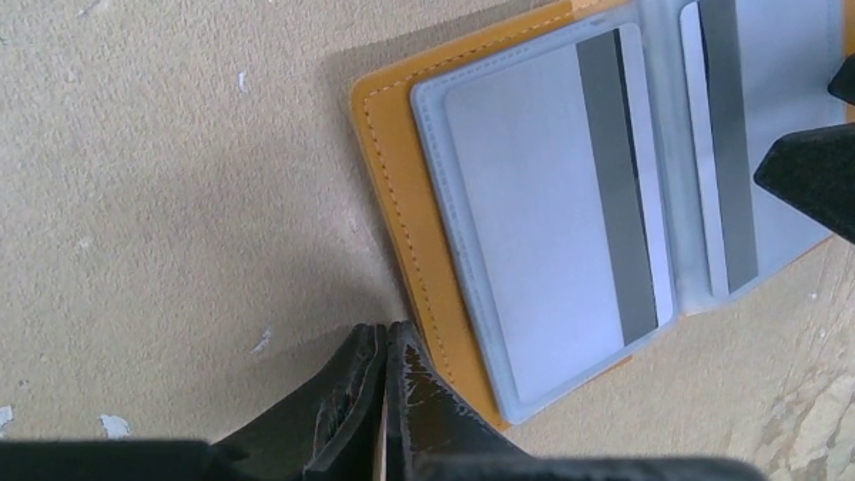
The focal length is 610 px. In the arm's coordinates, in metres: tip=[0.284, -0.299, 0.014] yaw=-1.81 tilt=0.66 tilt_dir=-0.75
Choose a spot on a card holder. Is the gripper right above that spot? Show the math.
Card holder: pixel (599, 134)
Spot straight below the gripper: (379, 328)
Error right in the image ≈ 0.051 m
Error up in the image ≈ 0.047 m
Image right, in the arm's axes = (cos(yaw), sin(yaw)) = (cos(-1.81), sin(-1.81)) = (-0.237, -0.972)
Image up, in the arm's axes = (-sin(yaw), cos(yaw)) = (0.972, -0.237)
Move = error right · image right + error up · image up = 0.051 · (-0.237, -0.972) + 0.047 · (0.972, -0.237) = (0.034, -0.061) m
Target = tip + move = (0.284, -0.299) + (0.034, -0.061) = (0.318, -0.360) m
Distance to move = √(0.034² + (-0.061)²) = 0.070 m
Lined up (within 0.02 m)? 0.070 ≥ 0.02, so no
